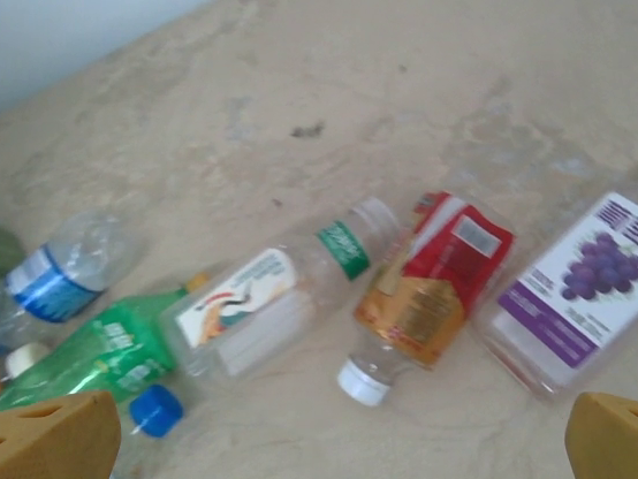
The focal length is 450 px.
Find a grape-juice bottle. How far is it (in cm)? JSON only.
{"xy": [620, 264], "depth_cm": 23.8}
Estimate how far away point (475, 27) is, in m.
0.40
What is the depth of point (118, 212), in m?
0.43
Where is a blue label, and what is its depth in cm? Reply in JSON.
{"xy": [38, 284], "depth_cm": 34.3}
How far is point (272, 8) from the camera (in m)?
0.50
